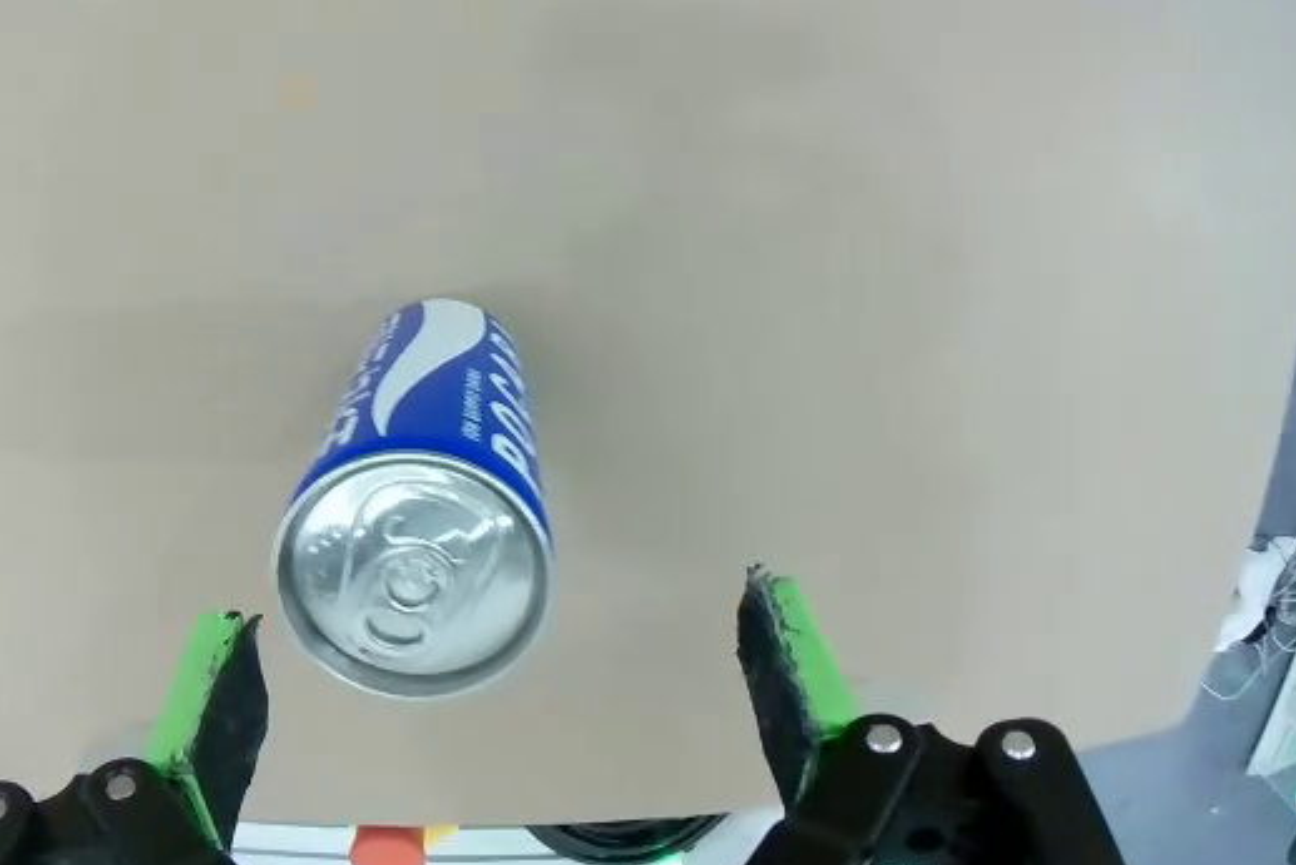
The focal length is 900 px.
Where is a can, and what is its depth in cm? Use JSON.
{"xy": [414, 535], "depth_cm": 16.0}
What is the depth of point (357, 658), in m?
0.167
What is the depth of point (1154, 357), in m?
0.299
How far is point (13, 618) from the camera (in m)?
0.310
